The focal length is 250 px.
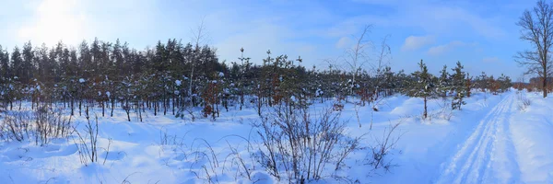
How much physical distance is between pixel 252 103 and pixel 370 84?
12274 millimetres

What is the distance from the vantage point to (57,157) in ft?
13.2

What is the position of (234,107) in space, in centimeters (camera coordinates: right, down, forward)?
(-263, 96, 1545)

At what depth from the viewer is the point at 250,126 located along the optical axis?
8969 millimetres

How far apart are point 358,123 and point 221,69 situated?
91.4ft

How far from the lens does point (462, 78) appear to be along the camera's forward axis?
18484mm

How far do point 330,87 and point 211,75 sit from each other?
12649 mm

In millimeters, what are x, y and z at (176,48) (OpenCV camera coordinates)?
(-9170, -4014, 22562)

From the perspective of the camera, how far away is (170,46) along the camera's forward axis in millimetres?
18188

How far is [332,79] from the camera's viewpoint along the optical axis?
2653cm

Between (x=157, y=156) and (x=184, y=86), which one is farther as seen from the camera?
(x=184, y=86)

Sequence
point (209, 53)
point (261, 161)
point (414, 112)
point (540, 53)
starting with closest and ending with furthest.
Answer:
point (261, 161) → point (414, 112) → point (209, 53) → point (540, 53)

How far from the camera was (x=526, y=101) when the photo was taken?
53.3 ft

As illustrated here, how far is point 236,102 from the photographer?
17.6 meters

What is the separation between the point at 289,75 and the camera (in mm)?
13141

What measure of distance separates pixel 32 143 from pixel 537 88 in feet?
165

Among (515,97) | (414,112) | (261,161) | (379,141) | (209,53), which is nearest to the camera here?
(261,161)

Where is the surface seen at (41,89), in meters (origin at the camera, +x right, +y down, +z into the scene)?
(-15.73, -0.15, 16.50)

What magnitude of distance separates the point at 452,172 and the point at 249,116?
8518mm

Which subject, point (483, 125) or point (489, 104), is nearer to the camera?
point (483, 125)

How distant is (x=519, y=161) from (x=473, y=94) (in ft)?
98.0

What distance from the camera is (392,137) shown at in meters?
6.11

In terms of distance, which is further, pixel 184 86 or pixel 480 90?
pixel 480 90
